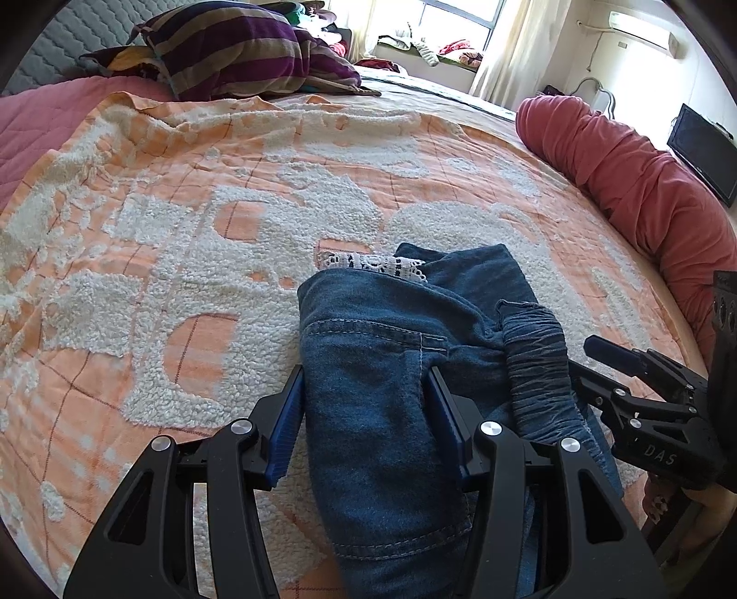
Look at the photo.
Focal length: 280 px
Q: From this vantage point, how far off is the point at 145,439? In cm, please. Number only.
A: 10.4
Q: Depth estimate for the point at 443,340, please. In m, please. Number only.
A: 0.128
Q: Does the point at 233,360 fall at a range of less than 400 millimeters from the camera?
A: yep
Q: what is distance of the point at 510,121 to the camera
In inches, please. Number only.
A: 36.8
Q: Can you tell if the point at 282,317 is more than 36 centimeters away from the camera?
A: nope
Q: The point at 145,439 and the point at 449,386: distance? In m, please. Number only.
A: 0.160
